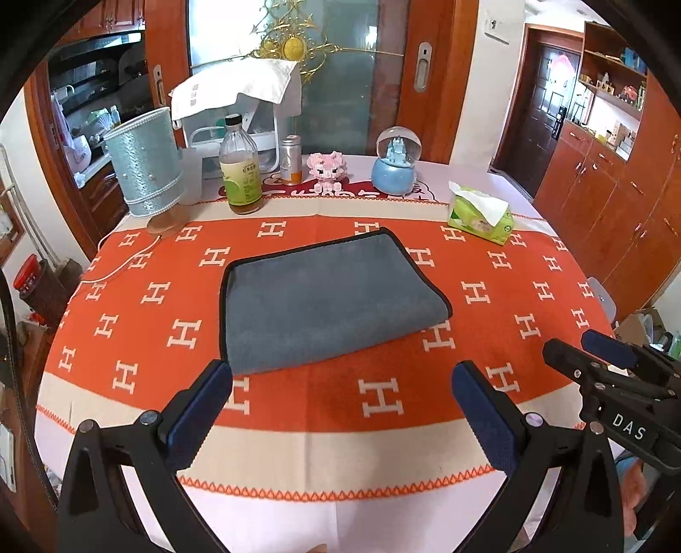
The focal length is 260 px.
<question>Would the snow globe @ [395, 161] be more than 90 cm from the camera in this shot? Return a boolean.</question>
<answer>false</answer>
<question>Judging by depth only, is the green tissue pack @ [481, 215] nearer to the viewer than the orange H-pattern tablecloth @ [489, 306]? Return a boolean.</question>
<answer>false</answer>
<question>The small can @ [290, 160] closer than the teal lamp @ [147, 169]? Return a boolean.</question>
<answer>false</answer>
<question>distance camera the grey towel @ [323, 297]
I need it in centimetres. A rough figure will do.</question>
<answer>Looks like 35 cm.</answer>
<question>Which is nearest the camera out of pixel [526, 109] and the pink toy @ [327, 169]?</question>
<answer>The pink toy @ [327, 169] is closest.</answer>
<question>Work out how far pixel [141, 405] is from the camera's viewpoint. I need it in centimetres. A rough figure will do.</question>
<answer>Its depth is about 24 cm.</answer>
